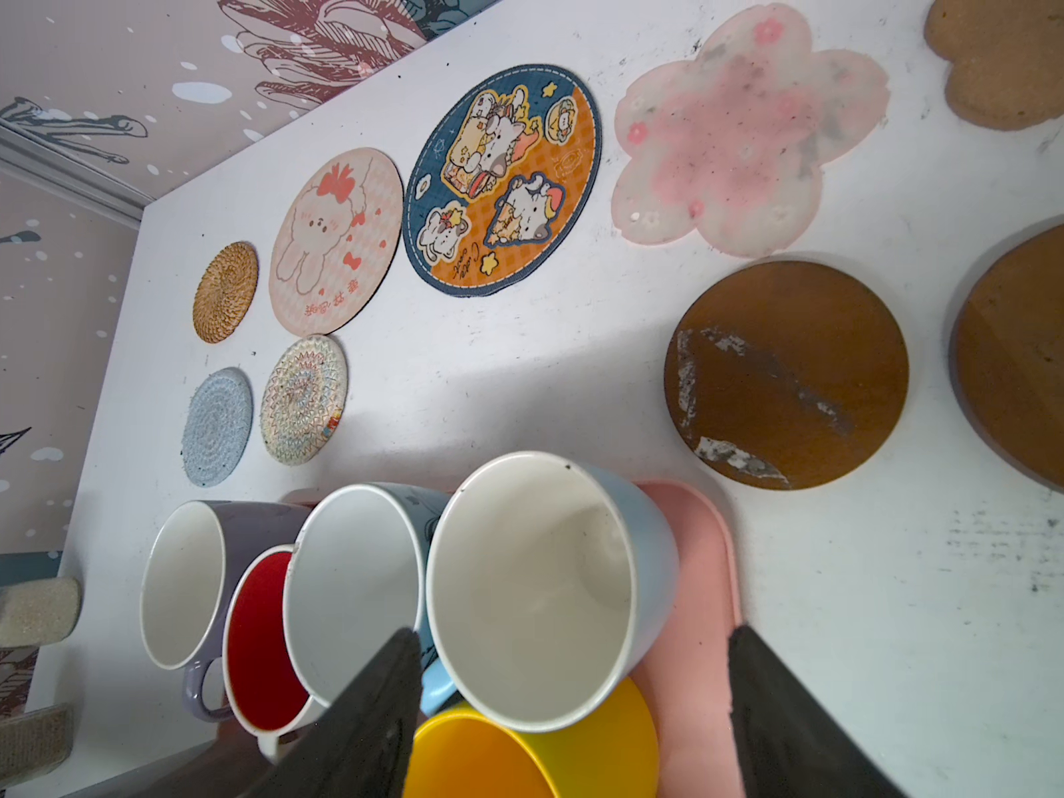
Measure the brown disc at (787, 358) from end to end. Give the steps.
Real size ≈ 10.9 cm
Edges: (779, 491), (793, 261)
Size in pixels = √((793 − 779)² + (491 − 261)²) = 230 px
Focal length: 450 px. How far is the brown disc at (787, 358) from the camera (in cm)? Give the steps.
Depth = focal length × real size / size in pixels = 450 × 10.9 / 230 = 21.3 cm
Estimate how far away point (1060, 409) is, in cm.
17.5
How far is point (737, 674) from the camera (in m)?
0.088
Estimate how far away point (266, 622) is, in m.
0.258
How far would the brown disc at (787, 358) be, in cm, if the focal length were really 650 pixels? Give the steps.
Depth = focal length × real size / size in pixels = 650 × 10.9 / 230 = 30.8 cm
